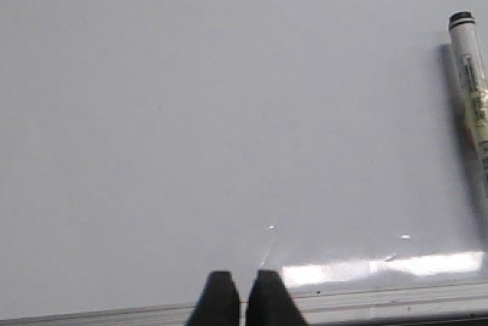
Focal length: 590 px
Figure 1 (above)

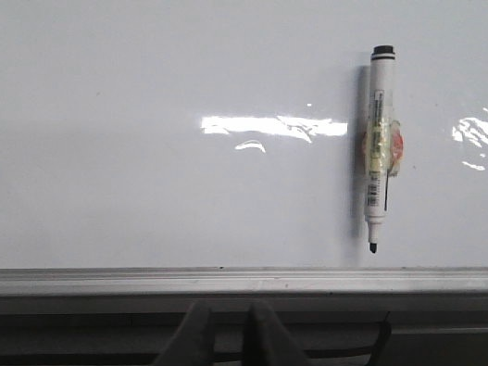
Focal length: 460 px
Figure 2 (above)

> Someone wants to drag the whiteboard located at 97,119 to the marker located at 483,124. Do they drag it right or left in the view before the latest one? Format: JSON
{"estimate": "right"}
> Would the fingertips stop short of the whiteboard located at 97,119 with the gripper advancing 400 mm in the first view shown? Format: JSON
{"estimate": false}
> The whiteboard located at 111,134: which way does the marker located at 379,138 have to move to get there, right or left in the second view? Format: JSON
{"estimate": "left"}
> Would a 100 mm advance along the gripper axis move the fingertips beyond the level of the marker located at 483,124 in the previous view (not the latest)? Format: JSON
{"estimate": false}
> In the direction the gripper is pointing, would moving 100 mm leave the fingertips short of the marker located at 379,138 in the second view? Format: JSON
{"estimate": true}
